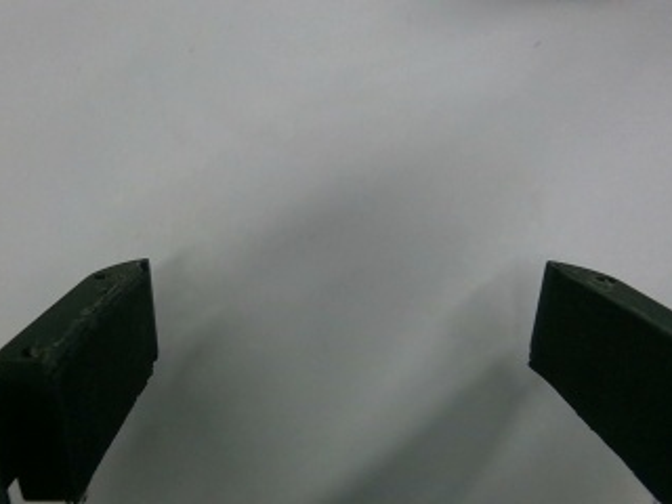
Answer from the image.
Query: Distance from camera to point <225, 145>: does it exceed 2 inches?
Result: Yes.
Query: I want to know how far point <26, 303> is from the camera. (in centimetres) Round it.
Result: 11 centimetres.
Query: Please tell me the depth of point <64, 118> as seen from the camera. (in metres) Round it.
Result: 0.13 metres.
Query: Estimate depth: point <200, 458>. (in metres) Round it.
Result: 0.10 metres.
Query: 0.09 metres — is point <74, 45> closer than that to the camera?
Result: No.
